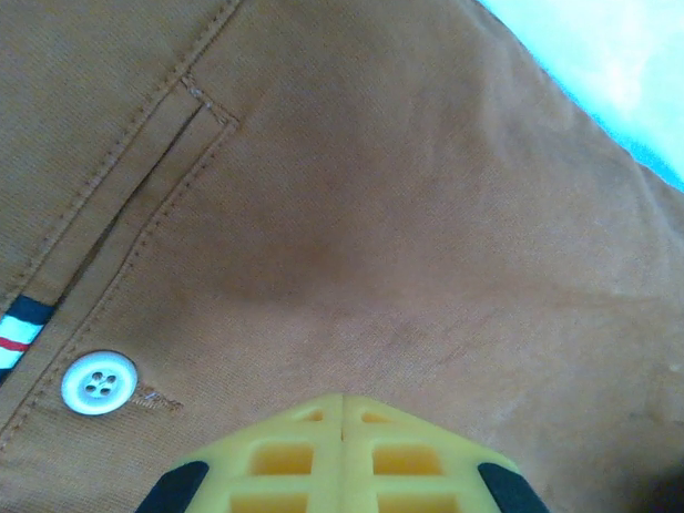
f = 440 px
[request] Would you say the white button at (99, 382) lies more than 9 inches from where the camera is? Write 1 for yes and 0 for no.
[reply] 0
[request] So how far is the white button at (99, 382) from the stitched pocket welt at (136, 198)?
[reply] 1.8 inches
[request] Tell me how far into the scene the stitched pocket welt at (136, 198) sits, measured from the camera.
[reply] 4.1 inches
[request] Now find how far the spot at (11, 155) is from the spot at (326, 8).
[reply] 3.3 inches
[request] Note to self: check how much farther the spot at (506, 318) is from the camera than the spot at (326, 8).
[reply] 1.9 inches
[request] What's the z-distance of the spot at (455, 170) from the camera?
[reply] 5.3 inches
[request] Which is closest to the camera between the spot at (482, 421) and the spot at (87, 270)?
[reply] The spot at (87, 270)
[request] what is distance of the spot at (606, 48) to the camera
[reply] 6.7 inches
